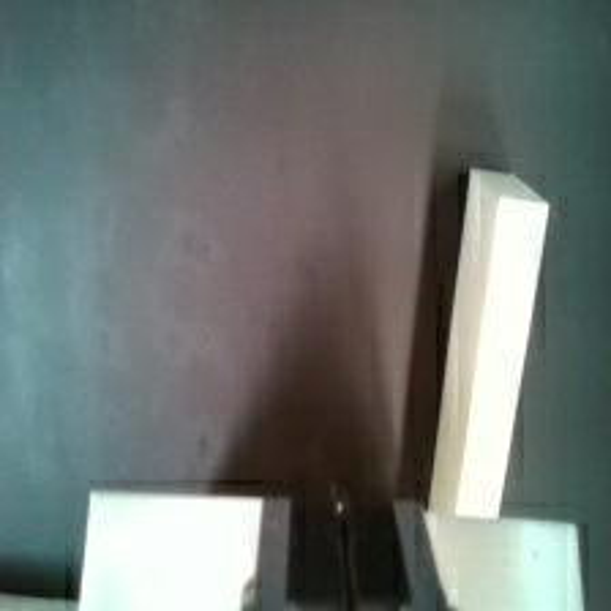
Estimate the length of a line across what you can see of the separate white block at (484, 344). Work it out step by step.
Real size ≈ 3.2 cm
Edge pixels: (451, 340), (524, 350)
Size in the image = √((524 - 451)² + (350 - 340)²) = 74 px
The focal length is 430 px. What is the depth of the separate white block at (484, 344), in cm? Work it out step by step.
Distance from the camera = focal length · real size / size in the image = 430 · 3.2 / 74 = 18.6 cm
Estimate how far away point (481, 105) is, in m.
0.190
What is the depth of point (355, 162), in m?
0.193
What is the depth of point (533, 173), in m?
0.198
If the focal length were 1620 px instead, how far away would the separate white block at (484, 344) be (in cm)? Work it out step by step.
Distance from the camera = focal length · real size / size in the image = 1620 · 3.2 / 74 = 70.1 cm
